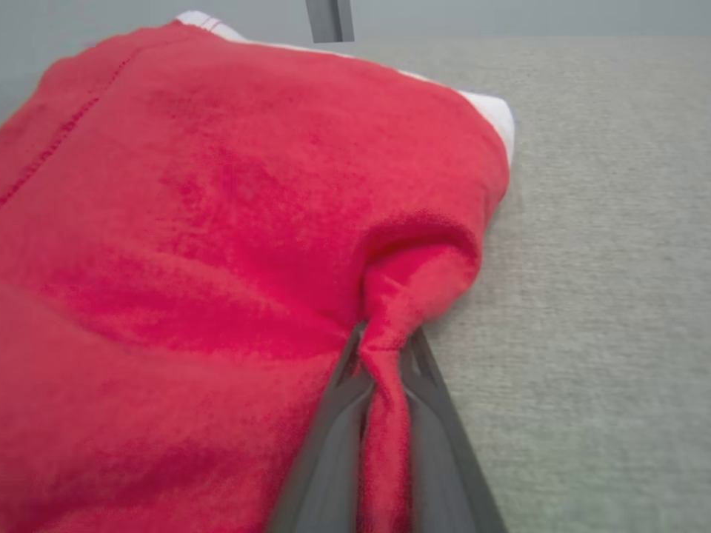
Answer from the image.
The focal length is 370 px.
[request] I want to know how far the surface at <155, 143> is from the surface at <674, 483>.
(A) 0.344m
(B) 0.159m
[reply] (B)
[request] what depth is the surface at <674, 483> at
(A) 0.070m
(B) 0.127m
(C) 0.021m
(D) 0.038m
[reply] (A)
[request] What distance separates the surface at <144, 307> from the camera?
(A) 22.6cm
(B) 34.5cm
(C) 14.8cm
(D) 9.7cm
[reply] (D)
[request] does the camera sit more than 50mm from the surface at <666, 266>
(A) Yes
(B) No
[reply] (A)
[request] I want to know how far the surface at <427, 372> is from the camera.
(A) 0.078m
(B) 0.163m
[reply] (A)
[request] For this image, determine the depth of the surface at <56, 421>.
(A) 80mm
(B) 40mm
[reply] (A)
